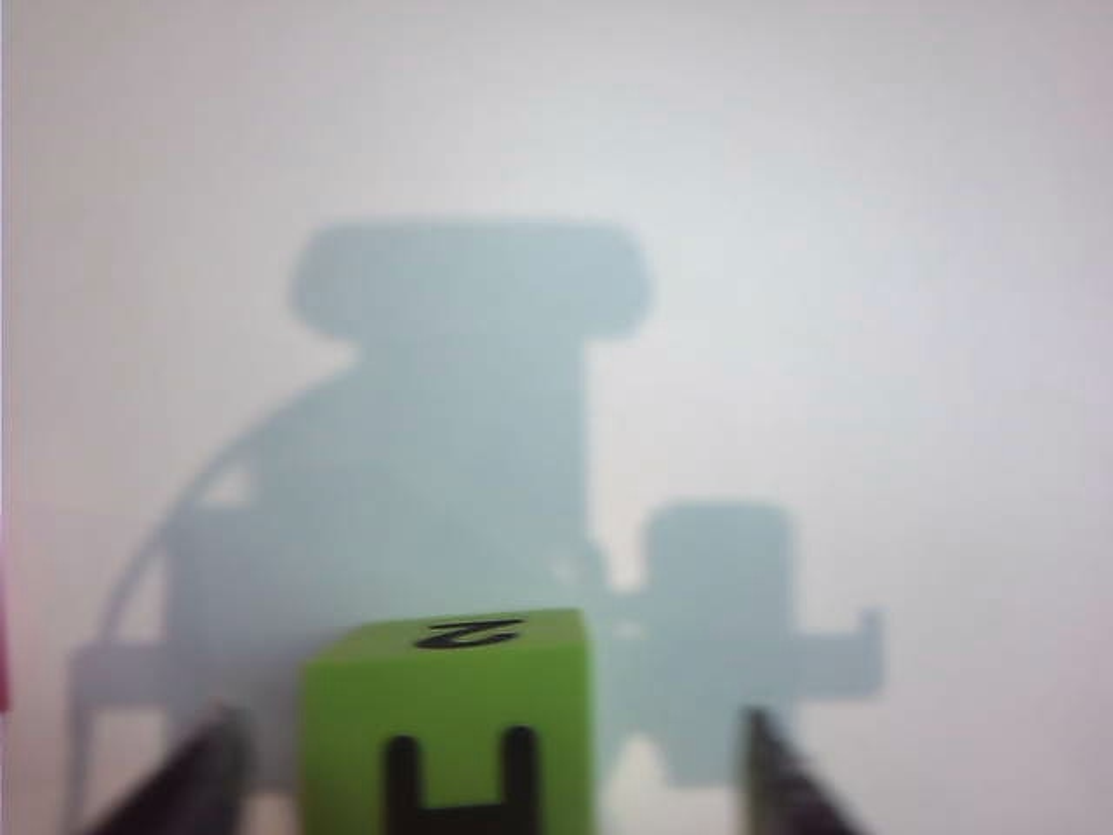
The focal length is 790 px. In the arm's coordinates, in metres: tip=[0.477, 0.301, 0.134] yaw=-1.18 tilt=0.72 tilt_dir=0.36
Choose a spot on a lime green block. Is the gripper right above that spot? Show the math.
Lime green block: pixel (449, 682)
Going straight down, the gripper lands at: (510, 671)
Gap right in the picture ≈ -0.011 m
Gap up in the picture ≈ -0.002 m
Picture right, in the arm's axes = (cos(yaw), sin(yaw)) = (cos(-1.18), sin(-1.18)) = (0.381, -0.925)
Picture up, in the arm's axes = (-sin(yaw), cos(yaw)) = (0.925, 0.381)
Move = gap right × picture right + gap up × picture up = -0.011 × (0.381, -0.925) + (-0.002) × (0.925, 0.381) = (-0.006, 0.009) m
New position = tip + move = (0.477, 0.301) + (-0.006, 0.009) = (0.471, 0.310) m
Length of the move = √((-0.006)² + 0.009²) = 0.011 m
Lined up (within 0.02 m)? 0.011 < 0.02, so yes
